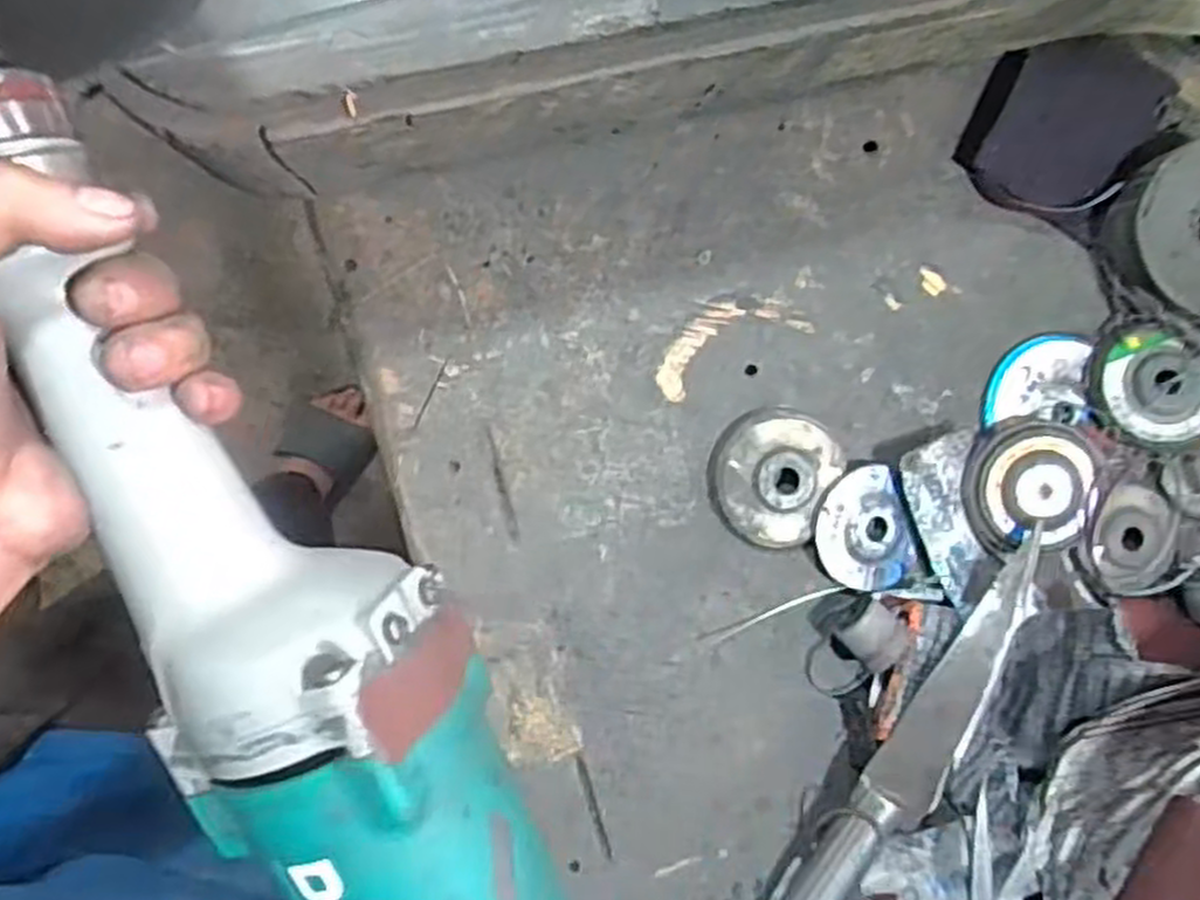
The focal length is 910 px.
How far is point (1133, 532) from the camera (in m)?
0.565
